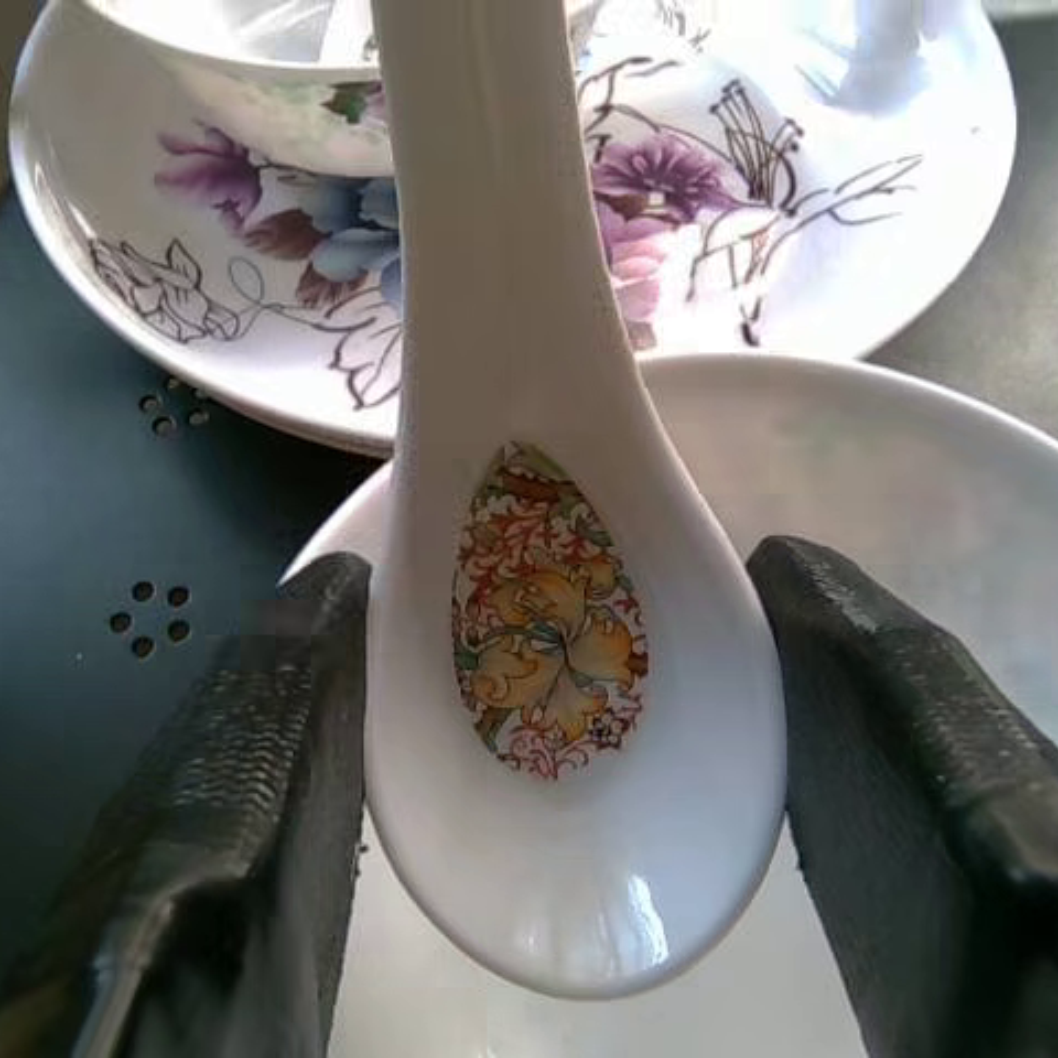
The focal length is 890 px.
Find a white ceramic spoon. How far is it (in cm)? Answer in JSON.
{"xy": [543, 554], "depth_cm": 10.2}
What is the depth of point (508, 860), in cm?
10.3
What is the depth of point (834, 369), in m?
0.14
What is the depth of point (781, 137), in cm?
21.6
